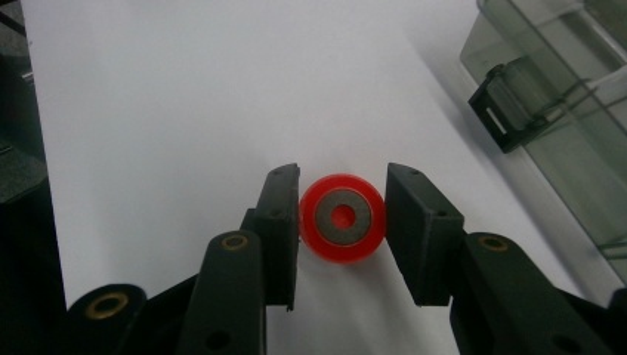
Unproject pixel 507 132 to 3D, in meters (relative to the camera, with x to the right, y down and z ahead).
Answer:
(0.073, -0.017, 0.120)

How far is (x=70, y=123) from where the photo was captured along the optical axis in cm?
15.7

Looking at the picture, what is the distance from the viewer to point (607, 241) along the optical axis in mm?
110

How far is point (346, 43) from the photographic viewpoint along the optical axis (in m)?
0.156

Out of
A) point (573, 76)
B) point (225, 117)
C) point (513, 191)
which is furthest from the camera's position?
point (225, 117)

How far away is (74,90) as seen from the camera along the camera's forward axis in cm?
16.3

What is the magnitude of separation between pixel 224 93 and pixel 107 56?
7.1cm

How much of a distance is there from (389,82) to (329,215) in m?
0.086

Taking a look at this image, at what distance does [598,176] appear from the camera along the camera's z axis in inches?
3.92

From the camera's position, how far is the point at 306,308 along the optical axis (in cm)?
12.1

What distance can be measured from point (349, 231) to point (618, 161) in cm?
8.0

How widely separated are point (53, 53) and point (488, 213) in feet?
0.748

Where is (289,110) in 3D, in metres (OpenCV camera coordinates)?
(-0.011, -0.031, 0.148)

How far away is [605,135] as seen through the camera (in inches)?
3.62

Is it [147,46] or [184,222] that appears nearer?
[184,222]

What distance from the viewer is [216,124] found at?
0.149m

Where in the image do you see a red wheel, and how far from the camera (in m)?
(342,216), 0.089 m

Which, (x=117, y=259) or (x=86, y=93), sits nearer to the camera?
(x=117, y=259)
